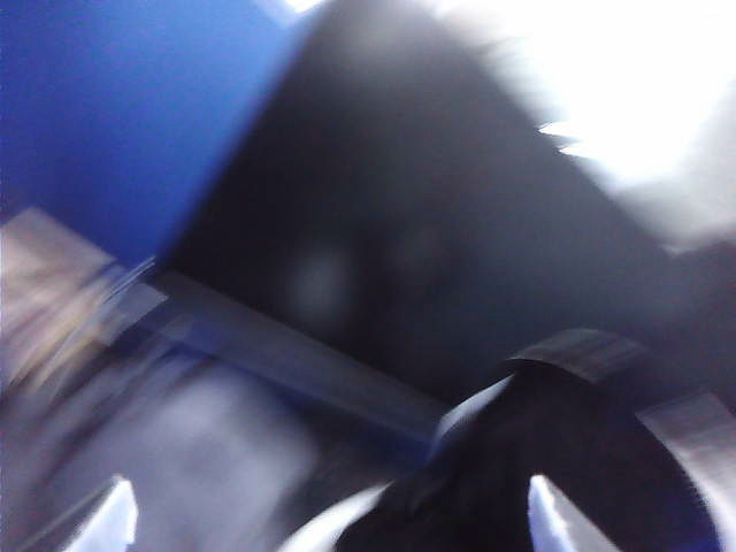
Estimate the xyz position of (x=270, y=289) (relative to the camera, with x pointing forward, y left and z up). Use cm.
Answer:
(49.1, 10.1, -1.1)

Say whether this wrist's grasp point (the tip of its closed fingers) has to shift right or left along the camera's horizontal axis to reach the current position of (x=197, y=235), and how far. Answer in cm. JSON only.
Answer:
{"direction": "left", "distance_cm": 14.7}

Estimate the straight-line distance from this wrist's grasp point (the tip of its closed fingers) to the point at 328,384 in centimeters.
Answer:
45.7

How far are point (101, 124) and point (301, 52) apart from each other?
0.717 feet

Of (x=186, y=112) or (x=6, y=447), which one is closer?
(x=6, y=447)

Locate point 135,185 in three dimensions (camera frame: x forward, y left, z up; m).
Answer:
(0.529, 0.245, 0.093)

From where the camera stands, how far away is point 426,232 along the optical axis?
53.1 centimetres

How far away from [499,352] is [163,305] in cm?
37.1

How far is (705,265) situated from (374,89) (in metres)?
0.508

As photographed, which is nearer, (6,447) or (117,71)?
(6,447)

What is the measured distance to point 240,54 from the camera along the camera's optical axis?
18.77 inches

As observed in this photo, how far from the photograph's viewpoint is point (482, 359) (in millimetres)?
609

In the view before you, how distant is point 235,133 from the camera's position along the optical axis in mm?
443

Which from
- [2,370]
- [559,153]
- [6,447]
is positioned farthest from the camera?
[559,153]

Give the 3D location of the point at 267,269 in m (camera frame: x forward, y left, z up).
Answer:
(0.485, 0.103, 0.007)

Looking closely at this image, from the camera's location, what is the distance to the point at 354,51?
45.0 cm

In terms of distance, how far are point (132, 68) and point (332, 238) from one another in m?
0.249

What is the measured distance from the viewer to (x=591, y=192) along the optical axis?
590 mm

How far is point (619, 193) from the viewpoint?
0.603m

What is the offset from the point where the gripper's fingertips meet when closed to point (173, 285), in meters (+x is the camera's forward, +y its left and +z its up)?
(0.363, 0.170, 0.031)

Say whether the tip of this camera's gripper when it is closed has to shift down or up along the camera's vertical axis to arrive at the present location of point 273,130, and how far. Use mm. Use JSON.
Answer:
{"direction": "up", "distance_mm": 165}

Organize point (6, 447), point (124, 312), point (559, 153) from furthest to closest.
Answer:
point (559, 153)
point (124, 312)
point (6, 447)

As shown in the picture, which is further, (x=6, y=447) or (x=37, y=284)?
(x=37, y=284)

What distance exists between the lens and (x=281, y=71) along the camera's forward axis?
0.439 m

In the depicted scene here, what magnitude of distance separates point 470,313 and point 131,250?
36.7cm

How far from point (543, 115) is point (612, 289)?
24.2cm

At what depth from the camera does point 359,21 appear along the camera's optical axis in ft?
1.455
